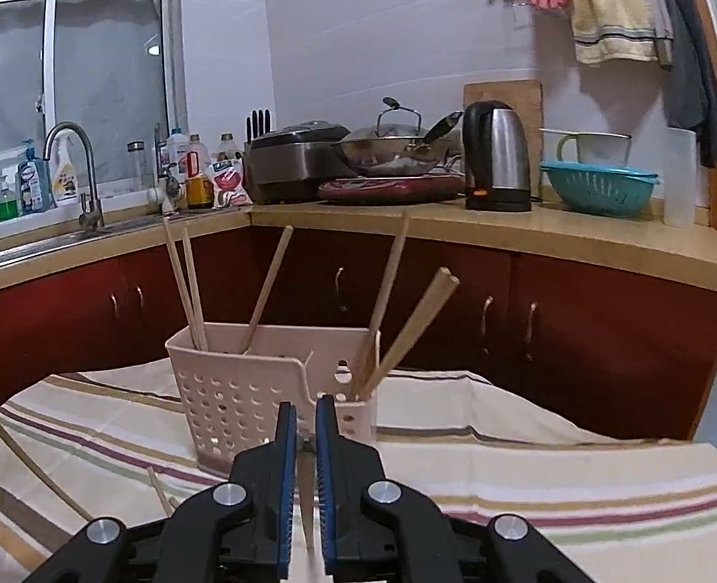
pixel column 372, row 416 distance from the basket at column 263, row 389 - 0.093 meters.
distance from camera to the basket at column 263, row 389 - 0.317 meters.
pixel column 242, row 98 z-depth - 1.594 meters.
pixel column 53, row 186 distance from viewpoint - 1.103 meters.
